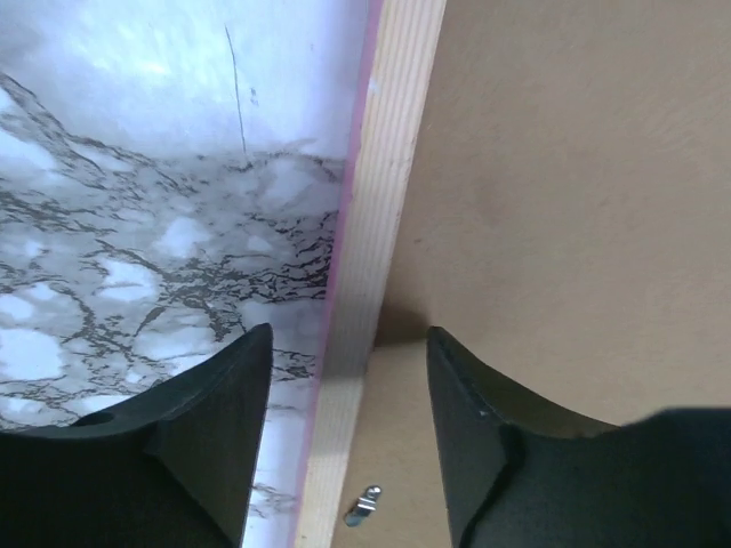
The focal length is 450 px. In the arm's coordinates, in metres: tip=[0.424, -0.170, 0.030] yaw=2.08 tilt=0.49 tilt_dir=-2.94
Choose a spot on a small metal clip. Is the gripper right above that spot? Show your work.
Small metal clip: pixel (363, 507)
Where the gripper would land: (349, 336)
Offset right in the picture: about 0.006 m
Offset up in the picture: about -0.094 m
Picture right, in the arm's axes = (cos(yaw), sin(yaw)) = (cos(2.08), sin(2.08)) = (-0.487, 0.873)
Picture up, in the arm's axes = (-sin(yaw), cos(yaw)) = (-0.873, -0.487)
Move = offset right * picture right + offset up * picture up = 0.006 * (-0.487, 0.873) + (-0.094) * (-0.873, -0.487) = (0.079, 0.051) m
Target = tip + move = (0.424, -0.170) + (0.079, 0.051) = (0.503, -0.119) m
Length of the move = sqrt(0.079^2 + 0.051^2) = 0.094 m
Lined up (within 0.02 m)? 0.094 >= 0.02, so no
